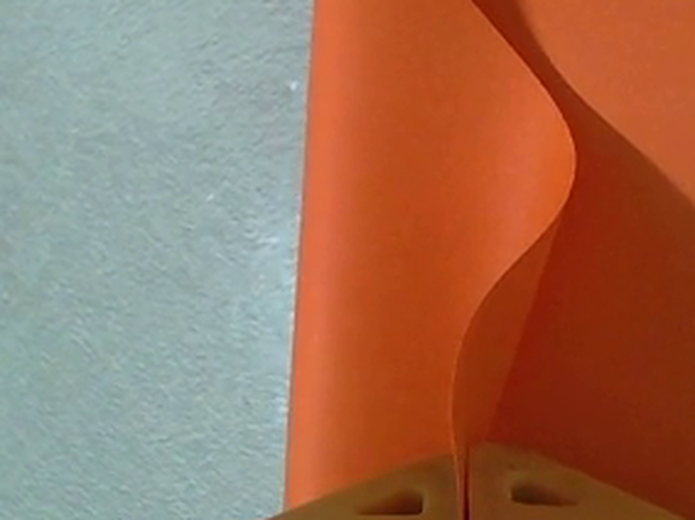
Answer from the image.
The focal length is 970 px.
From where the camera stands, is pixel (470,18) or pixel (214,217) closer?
pixel (470,18)
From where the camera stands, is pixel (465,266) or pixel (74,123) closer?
pixel (465,266)
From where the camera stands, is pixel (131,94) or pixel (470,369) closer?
pixel (470,369)
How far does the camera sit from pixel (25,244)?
14.0 cm
